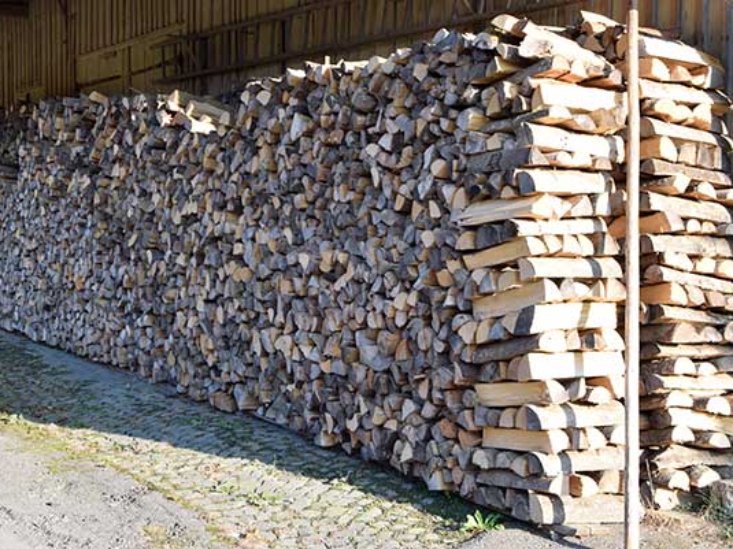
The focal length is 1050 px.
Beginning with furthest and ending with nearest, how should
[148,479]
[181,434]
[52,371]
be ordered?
[52,371] → [181,434] → [148,479]

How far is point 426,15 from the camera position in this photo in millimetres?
8431

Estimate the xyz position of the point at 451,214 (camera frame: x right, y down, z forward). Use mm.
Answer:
(487, -346, 6043)

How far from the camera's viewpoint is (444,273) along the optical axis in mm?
6109

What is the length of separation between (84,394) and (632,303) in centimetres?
577

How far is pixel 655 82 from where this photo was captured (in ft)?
19.7

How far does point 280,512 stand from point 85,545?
1.16m

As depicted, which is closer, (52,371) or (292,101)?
(292,101)

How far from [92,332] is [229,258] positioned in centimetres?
297

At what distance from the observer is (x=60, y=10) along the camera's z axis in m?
14.3

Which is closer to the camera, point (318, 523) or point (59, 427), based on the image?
point (318, 523)

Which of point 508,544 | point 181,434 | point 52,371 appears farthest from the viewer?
point 52,371

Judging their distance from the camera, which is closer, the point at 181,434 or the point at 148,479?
the point at 148,479

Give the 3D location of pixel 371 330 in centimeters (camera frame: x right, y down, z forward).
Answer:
(4, 37, 687)

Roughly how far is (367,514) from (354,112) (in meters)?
2.66

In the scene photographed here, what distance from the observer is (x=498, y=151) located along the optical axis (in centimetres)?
577

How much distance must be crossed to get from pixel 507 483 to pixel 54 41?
11.2 m

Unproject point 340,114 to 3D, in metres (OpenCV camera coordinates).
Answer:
(-0.18, -1.09, 7.13)

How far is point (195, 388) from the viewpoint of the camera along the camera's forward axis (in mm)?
8978

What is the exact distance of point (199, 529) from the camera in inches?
227

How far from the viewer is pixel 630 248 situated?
5.33m

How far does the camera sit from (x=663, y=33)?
6.48m

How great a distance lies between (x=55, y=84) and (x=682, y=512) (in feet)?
37.2
